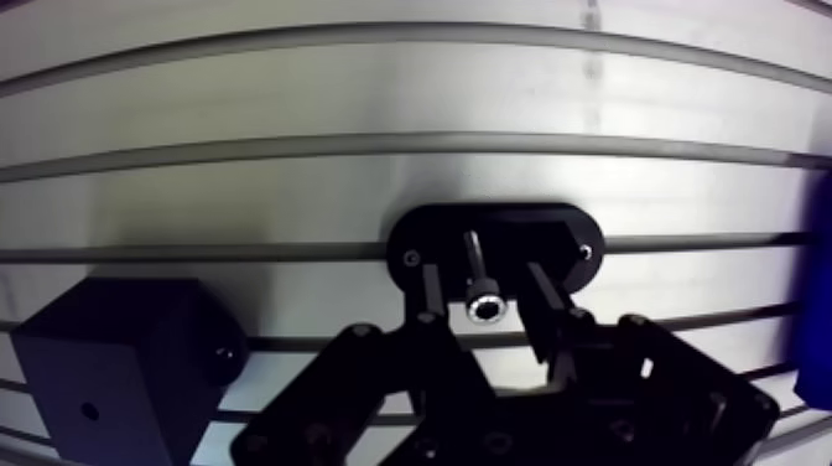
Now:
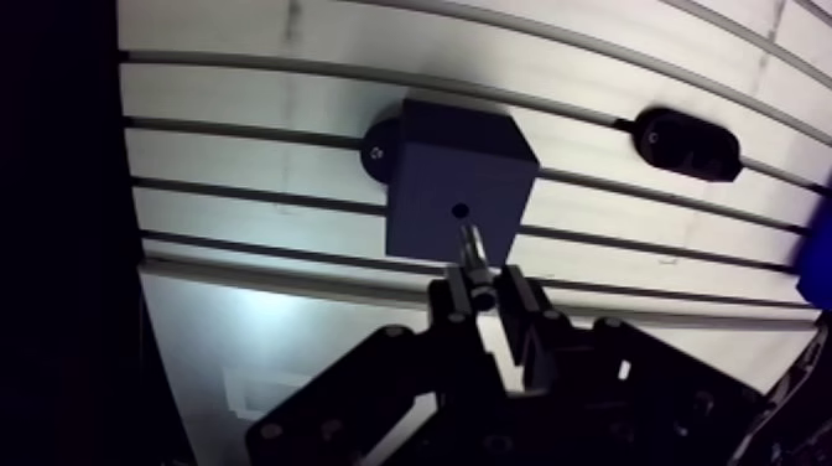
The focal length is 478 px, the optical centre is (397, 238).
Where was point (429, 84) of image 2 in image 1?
[110, 257]
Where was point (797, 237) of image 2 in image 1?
[777, 322]
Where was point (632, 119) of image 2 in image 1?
[377, 238]
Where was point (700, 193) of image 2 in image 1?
hidden
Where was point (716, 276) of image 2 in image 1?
hidden
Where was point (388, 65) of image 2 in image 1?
[64, 242]
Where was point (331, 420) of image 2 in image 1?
on the gripper
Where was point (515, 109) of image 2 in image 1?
[202, 267]
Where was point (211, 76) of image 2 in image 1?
out of view
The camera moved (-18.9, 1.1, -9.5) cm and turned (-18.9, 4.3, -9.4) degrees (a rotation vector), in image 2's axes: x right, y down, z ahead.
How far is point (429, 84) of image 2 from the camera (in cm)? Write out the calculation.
Same point in image 1: (110, 257)
Lens distortion: too large to triangulate
Depth by eye ≈ 29.8 cm
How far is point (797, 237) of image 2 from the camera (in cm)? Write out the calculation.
Same point in image 1: (777, 322)
Lens distortion: too large to triangulate
Depth by eye ≈ 37.0 cm
